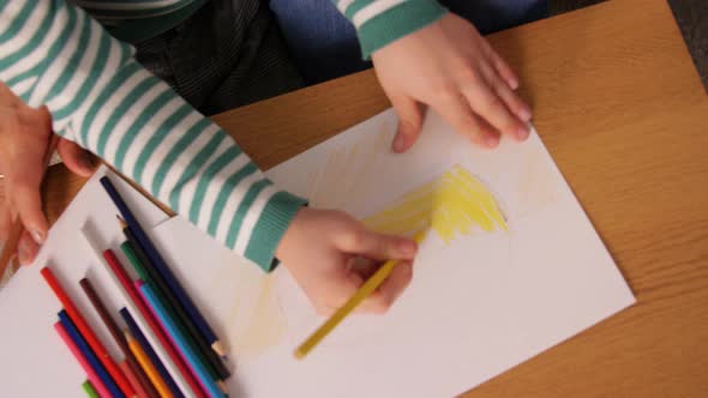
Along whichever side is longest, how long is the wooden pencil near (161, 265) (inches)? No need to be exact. 7in
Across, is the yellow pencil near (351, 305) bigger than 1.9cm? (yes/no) no
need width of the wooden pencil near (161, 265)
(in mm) 8mm
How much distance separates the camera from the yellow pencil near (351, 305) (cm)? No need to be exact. 59cm
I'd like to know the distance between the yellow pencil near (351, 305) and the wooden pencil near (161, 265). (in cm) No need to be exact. 16cm
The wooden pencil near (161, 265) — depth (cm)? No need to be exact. 62cm
